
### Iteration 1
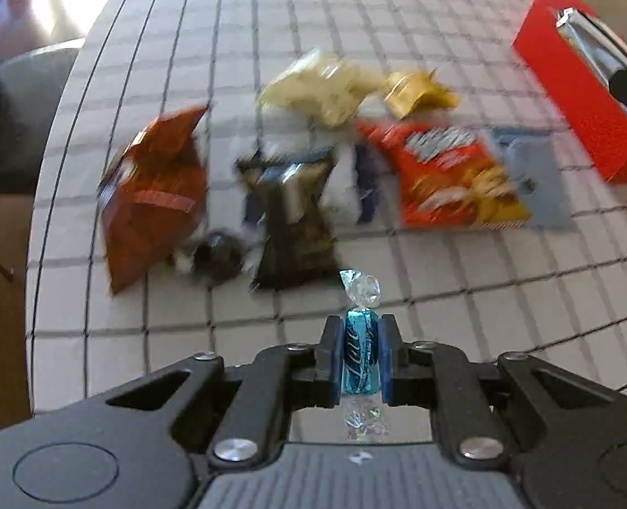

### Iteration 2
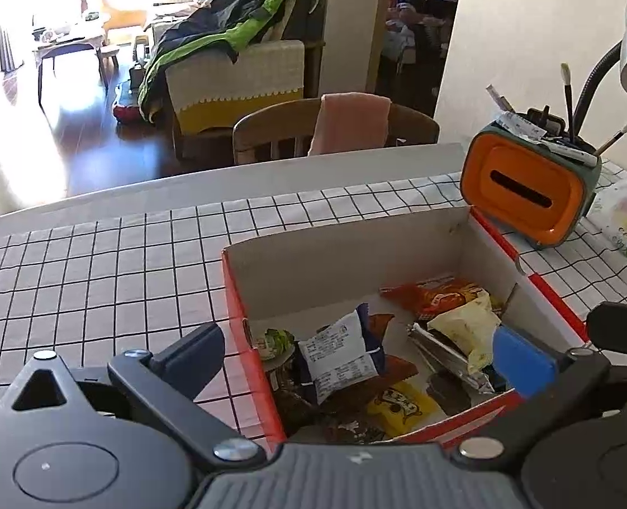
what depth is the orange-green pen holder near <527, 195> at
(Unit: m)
0.527 m
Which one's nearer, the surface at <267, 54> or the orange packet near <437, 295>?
the orange packet near <437, 295>
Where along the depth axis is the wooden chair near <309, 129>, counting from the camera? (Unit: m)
0.863 m
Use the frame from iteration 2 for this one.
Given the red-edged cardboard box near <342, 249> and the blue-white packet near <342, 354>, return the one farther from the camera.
the red-edged cardboard box
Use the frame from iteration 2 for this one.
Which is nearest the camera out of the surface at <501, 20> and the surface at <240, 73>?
the surface at <501, 20>
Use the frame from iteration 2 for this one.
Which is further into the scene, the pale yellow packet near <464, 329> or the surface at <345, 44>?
the surface at <345, 44>
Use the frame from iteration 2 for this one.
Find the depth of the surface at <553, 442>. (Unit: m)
0.056 m
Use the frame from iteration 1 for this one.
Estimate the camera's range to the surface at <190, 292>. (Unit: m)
0.237 m
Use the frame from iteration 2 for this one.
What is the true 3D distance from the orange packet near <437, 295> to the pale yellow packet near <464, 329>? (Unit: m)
0.051 m
